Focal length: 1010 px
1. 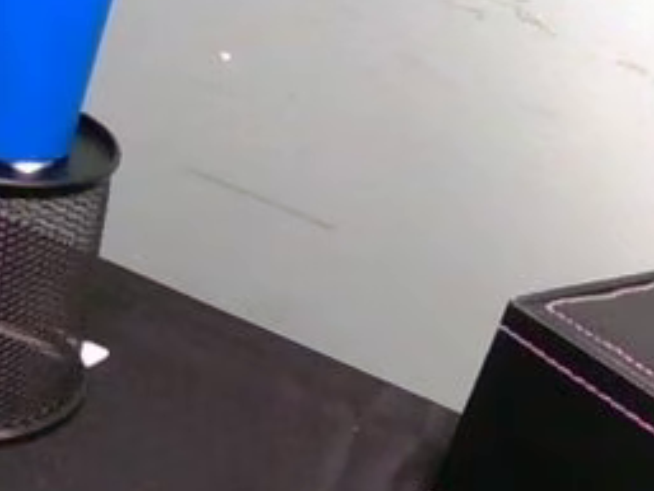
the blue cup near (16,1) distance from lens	0.290 m.
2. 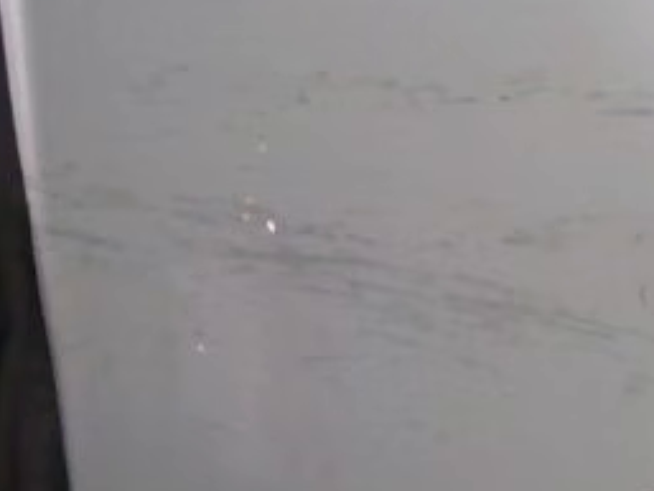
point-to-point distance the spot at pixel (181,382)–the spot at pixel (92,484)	0.201 m.
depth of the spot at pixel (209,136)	0.835 m.
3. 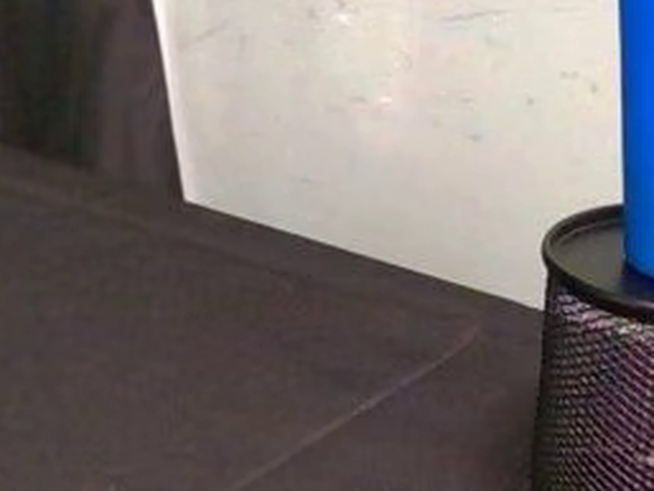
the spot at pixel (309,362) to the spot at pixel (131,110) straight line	0.655 m.
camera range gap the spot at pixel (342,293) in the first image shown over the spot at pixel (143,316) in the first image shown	0.309 m.
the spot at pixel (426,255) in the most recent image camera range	0.913 m.
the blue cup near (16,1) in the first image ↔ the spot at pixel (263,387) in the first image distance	0.194 m.
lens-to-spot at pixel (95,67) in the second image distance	0.918 m.
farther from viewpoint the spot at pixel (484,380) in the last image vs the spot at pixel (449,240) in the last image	The spot at pixel (449,240) in the last image.
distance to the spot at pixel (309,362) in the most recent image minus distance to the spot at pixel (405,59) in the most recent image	-0.424 m.
